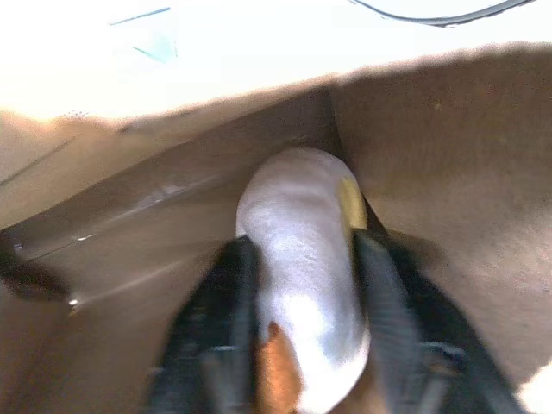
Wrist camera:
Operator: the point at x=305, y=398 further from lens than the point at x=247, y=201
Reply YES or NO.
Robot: NO
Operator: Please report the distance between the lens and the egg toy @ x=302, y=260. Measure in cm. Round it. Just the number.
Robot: 9
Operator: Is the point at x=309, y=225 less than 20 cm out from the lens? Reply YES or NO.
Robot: YES
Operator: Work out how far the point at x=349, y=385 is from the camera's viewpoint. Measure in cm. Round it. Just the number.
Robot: 8
